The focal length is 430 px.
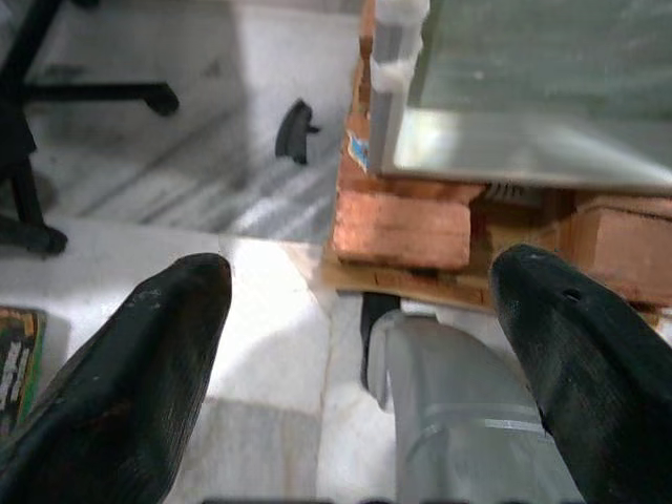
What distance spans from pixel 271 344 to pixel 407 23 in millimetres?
552

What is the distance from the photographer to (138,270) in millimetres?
744

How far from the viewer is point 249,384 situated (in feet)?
2.283

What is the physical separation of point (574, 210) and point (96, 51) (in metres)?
0.940

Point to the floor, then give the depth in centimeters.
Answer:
(210,190), 76.7 centimeters

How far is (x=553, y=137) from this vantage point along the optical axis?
496mm

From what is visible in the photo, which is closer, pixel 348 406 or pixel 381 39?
pixel 381 39

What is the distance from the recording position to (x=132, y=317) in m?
0.068

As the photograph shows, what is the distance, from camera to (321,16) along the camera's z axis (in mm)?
815

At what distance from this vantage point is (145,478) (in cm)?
6.5

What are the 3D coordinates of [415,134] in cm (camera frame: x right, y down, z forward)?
(9.3, -14.4, 50.6)

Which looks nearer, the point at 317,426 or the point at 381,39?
the point at 381,39

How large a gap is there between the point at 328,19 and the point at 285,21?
0.084m

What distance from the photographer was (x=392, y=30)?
270 mm

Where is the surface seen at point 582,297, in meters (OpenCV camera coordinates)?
(0.041, 0.007, 0.071)

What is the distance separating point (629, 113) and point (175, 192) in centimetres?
69.6

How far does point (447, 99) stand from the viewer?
48.7 centimetres

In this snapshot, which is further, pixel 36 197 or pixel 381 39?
pixel 36 197
